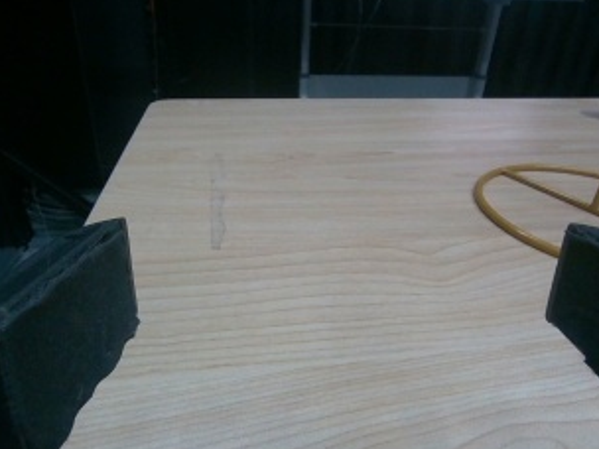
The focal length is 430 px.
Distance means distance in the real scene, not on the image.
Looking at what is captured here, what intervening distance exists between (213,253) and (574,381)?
18.2cm

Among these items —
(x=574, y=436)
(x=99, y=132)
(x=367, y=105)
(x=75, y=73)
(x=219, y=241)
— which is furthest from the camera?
(x=99, y=132)

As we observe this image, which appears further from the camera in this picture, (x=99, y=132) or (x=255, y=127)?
(x=99, y=132)

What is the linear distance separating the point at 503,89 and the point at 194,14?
1604 millimetres

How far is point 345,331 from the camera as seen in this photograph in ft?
0.631

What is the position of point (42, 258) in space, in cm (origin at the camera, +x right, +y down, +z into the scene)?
(-4.4, 0.6, 7.2)

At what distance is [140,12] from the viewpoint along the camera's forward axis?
1.215 meters

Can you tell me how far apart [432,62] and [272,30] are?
781 millimetres

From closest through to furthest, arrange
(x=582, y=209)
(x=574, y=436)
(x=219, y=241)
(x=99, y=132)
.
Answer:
1. (x=574, y=436)
2. (x=219, y=241)
3. (x=582, y=209)
4. (x=99, y=132)

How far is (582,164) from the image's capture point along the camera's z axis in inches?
15.09

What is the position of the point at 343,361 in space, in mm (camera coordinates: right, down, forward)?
(18, 57, 177)

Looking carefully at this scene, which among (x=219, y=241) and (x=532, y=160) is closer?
(x=219, y=241)

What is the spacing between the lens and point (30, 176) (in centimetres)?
122.5

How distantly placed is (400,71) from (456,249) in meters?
1.869

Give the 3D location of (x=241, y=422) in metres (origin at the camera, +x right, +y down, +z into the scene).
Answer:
(-0.021, 0.070, 0.152)

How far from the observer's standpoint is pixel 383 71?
1.933 meters

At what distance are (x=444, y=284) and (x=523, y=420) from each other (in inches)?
3.13

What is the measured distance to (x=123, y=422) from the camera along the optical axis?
15.0 cm

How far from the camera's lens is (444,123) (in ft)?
1.573

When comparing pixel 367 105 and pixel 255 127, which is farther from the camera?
pixel 367 105

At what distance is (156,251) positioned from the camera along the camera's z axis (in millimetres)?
244

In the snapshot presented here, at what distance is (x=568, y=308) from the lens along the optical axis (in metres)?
0.086

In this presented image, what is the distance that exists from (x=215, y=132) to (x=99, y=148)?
1003 mm
